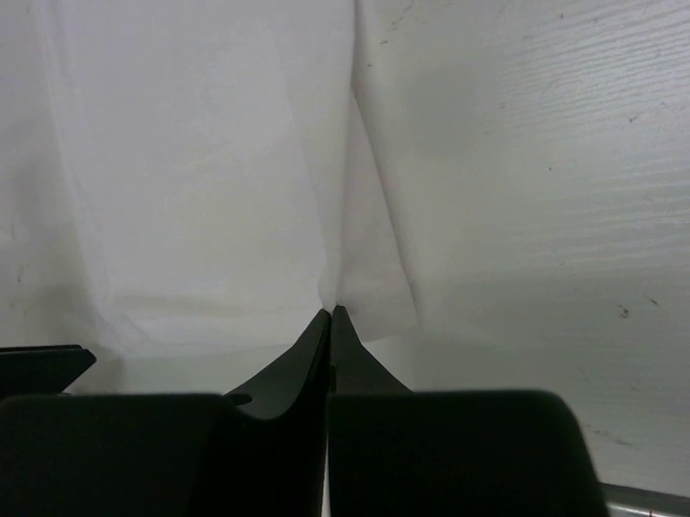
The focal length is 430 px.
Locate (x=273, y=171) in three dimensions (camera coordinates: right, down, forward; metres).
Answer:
(-0.041, -0.051, 0.238)

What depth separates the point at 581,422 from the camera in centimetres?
17.7

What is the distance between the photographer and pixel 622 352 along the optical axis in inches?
6.53

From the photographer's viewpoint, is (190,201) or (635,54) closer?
(635,54)

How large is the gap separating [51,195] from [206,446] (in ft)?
1.363

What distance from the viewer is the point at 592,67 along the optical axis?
15.7 centimetres

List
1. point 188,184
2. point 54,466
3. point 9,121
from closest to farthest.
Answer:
1. point 54,466
2. point 188,184
3. point 9,121

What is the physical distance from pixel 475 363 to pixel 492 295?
0.110 feet

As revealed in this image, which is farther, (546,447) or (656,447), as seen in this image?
(656,447)

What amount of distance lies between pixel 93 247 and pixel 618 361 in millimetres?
362

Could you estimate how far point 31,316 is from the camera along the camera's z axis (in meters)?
0.413

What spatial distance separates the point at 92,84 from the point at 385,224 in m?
0.256

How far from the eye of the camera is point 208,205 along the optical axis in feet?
0.877

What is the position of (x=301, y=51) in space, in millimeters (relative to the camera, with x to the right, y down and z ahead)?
(-23, -109, 218)

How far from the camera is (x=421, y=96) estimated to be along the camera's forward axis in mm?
190

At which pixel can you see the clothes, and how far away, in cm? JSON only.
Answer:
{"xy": [194, 162], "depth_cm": 26.8}

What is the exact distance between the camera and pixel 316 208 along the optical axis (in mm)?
227

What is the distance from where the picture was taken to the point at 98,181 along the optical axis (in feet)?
1.060
